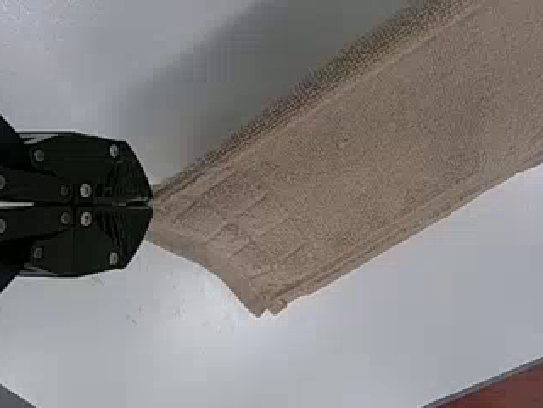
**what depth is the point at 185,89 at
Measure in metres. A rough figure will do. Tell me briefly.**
The point at 185,89 has a depth from the camera of 0.22 metres.

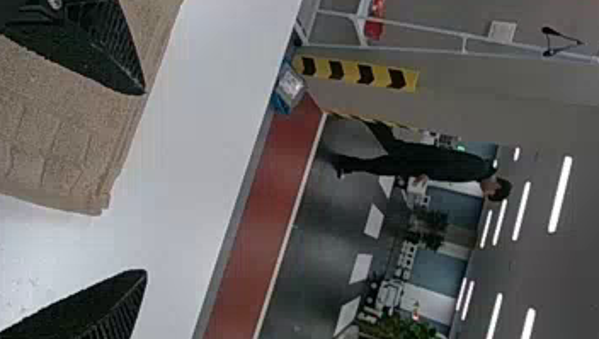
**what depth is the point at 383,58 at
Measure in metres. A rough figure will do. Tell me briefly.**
The point at 383,58 has a depth from the camera of 2.25 metres.

